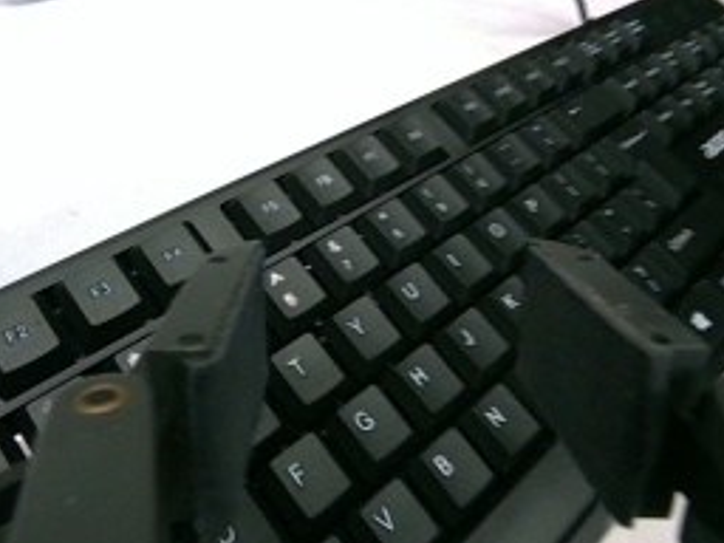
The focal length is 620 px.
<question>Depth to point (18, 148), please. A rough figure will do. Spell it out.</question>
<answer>Eighteen centimetres</answer>
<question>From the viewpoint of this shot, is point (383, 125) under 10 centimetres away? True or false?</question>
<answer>False</answer>
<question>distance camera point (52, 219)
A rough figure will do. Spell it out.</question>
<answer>Seventeen centimetres</answer>
